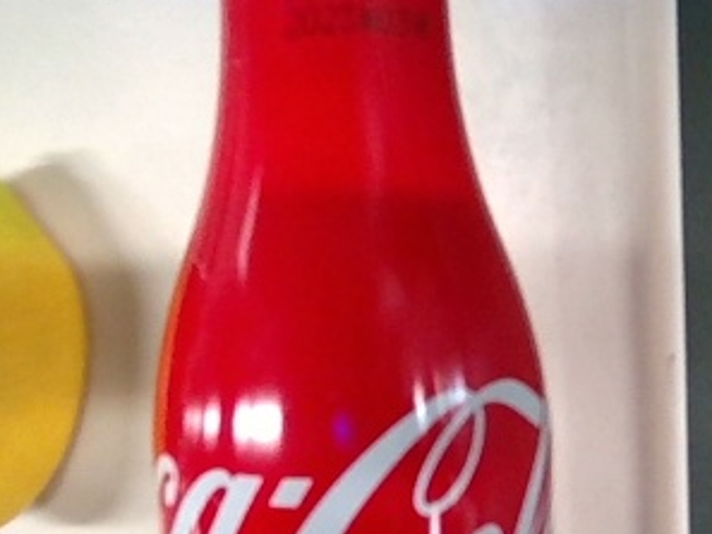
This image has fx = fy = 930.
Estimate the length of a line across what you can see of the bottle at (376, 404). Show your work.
Actual size ≈ 4.6 cm
Endpoints: (159, 404), (545, 404)
Size in pixels = 545 − 159 = 386 px
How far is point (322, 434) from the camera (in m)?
0.10
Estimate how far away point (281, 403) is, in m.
0.10
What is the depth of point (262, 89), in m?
0.10
